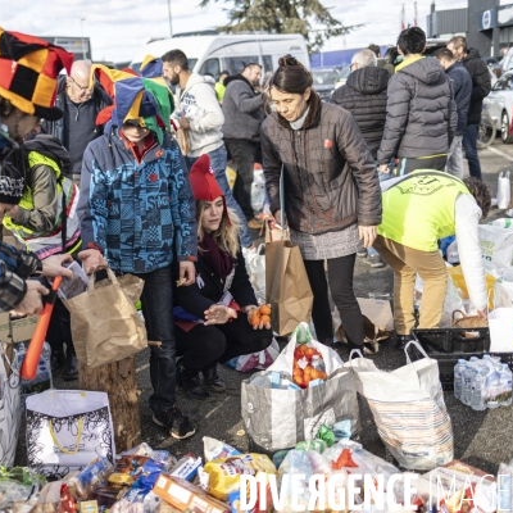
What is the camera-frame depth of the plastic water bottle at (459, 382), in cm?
377.7
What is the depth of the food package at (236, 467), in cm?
289.3
